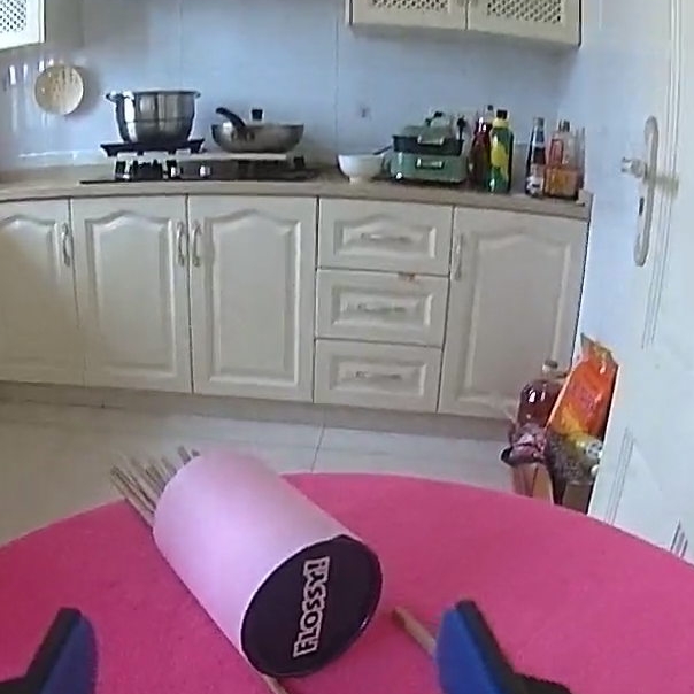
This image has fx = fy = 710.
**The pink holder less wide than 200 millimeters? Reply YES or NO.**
YES

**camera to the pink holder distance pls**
approximately 305 millimeters

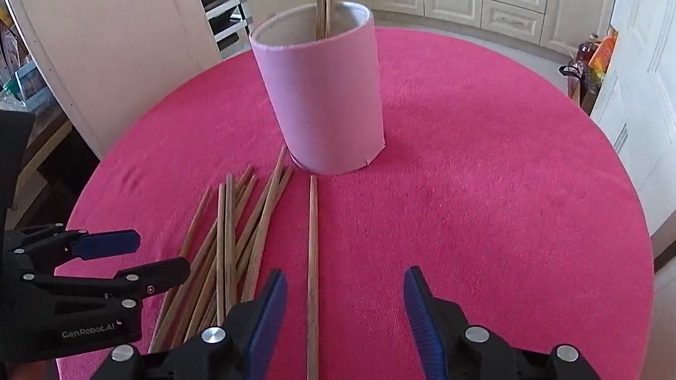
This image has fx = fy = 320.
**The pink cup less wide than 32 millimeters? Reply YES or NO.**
NO

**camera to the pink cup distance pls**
approximately 172 millimeters

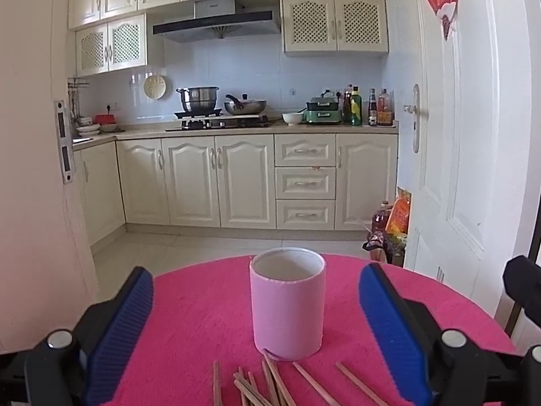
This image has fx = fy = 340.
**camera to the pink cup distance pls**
approximately 320 millimeters

